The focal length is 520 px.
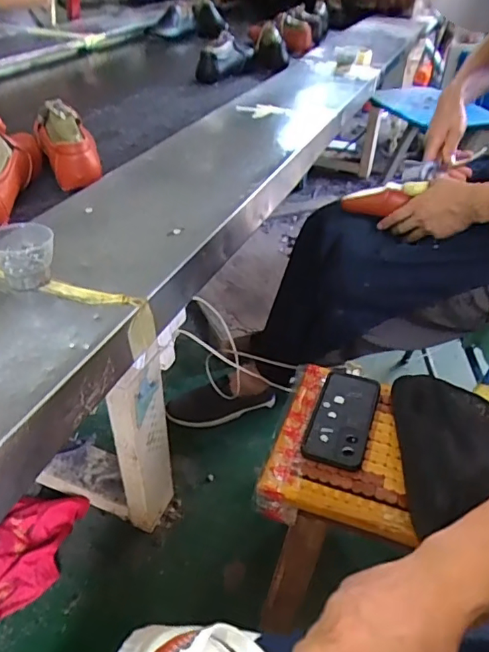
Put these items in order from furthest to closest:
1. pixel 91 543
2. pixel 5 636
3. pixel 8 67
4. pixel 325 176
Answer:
pixel 325 176 → pixel 8 67 → pixel 91 543 → pixel 5 636

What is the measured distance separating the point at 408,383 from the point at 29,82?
1.175 metres

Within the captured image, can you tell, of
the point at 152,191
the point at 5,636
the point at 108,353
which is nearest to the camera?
the point at 108,353

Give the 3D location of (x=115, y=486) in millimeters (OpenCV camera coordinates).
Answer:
(-261, 325, 1046)

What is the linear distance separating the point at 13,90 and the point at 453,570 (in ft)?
4.592

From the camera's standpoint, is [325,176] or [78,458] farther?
[325,176]

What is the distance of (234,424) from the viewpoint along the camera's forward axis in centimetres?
130.9

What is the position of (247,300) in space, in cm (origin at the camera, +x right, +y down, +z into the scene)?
(0.9, -8.1, 161.3)

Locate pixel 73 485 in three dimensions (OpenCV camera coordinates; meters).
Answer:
(-0.353, 0.330, 1.066)

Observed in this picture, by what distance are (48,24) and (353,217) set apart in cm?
146.3

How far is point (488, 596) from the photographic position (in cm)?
33.6

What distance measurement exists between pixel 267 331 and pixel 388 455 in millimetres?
838

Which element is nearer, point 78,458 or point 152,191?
point 152,191

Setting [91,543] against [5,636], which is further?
[91,543]

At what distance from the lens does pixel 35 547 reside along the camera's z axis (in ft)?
3.326

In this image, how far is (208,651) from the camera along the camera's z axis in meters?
0.378

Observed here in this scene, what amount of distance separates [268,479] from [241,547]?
0.528 metres

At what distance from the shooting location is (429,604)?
1.115 feet

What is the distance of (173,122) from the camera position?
1108mm

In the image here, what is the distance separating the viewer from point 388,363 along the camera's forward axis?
1.513m

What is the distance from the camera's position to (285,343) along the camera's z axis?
59.84 inches

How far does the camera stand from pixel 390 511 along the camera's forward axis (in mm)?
610

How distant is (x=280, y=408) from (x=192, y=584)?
0.498 metres
